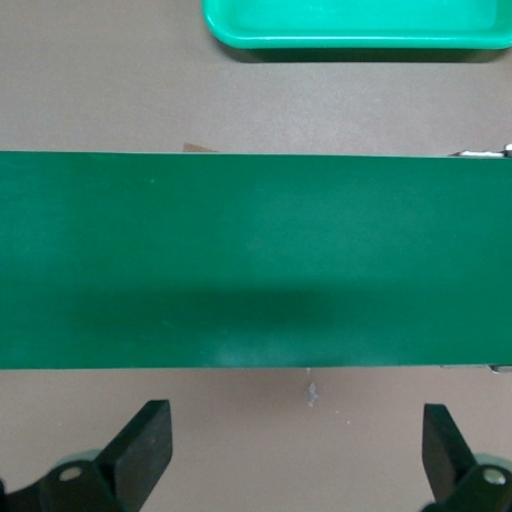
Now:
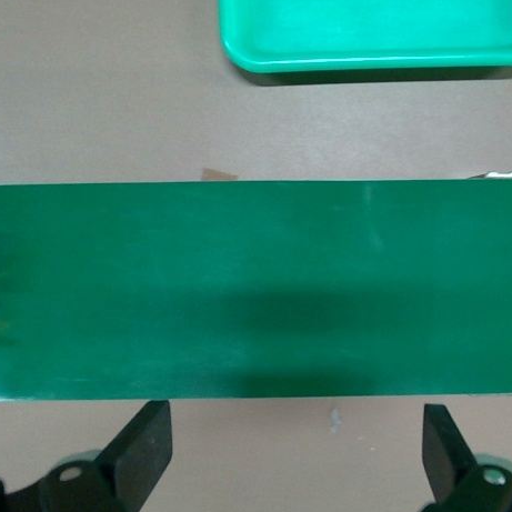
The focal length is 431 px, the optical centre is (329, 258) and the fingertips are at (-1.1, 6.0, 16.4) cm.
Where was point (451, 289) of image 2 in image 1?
[427, 264]
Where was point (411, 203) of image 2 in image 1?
[389, 179]
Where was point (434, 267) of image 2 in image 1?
[411, 242]
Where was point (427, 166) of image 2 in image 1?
[405, 146]
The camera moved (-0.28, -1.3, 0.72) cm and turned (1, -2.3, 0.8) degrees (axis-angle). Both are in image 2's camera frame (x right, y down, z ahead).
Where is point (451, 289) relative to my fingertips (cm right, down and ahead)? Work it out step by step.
Same point in image 1: (427, 264)
Lens distortion: small
Corrected for the turn = (427, 264) rotated by (-1, 2.3, -0.8) degrees = (446, 270)
Disparity in y = 270 - 289 = -19 px
Pixels from centre = 270 - 258 = 12 px
Depth = (focal length * move down - pixels from centre * move ahead) / disparity = (431 * (-1.3) - 12 * 0.72) / (-19) = (-560.3 - 8.64) / (-19) = -568.94 / (-19) = 29.9 cm
Right of the camera = (x - centre x) * depth / focal length = (451 - 329) * 29.9 / 431 = 8.5 cm
Down from the camera = (y - centre y) * depth / focal length = (289 - 258) * 29.9 / 431 = 2.2 cm
Offset = (right, down, depth) - fingertips = (8.5, 2.2, 29.9) - (-1.1, 6.0, 16.4) = (9.6, -3.8, 13.5) cm
If I closed now, would that point be between the fingertips? no
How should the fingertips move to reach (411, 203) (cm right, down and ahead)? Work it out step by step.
Same point in image 1: (389, 179)
Lens distortion: small
Corrected for the turn = (389, 179) rotated by (-1, 2.3, -0.8) degrees = (405, 185)
Disparity in y = 185 - 203 = -18 px
Pixels from centre = 185 - 258 = -73 px
Depth = (focal length * move down - pixels from centre * move ahead) / disparity = (431 * (-1.3) - (-73) * 0.72) / (-18) = (-560.3 - (-52.56)) / (-18) = -507.74 / (-18) = 28.2 cm
Right of the camera = (x - centre x) * depth / focal length = (411 - 329) * 28.2 / 431 = 5.4 cm
Down from the camera = (y - centre y) * depth / focal length = (203 - 258) * 28.2 / 431 = -3.6 cm
Offset = (right, down, depth) - fingertips = (5.4, -3.6, 28.2) - (-1.1, 6.0, 16.4) = (6.5, -9.6, 11.8) cm
If I closed now, would that point be between the fingertips? no
